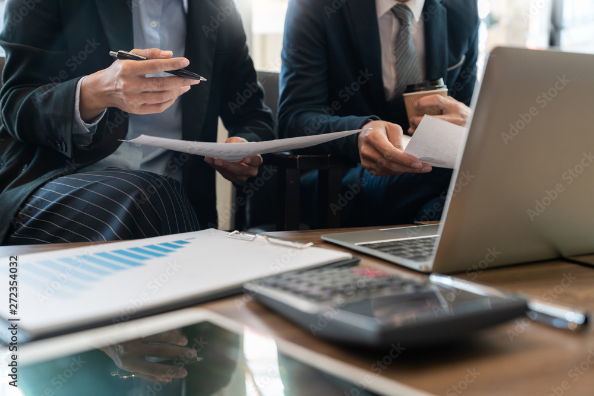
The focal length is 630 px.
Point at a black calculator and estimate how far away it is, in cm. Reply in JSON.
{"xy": [379, 306], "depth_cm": 40.1}
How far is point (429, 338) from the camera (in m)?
0.39
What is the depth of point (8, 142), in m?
0.90
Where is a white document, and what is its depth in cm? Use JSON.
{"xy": [239, 147], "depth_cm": 71.0}
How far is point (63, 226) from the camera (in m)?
0.72
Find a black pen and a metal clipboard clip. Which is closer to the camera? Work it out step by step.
Black pen: at (141, 57), depth ≈ 72.7 cm
Metal clipboard clip: at (268, 239), depth ≈ 57.8 cm
Depths: 57.8 < 72.7
Answer: metal clipboard clip
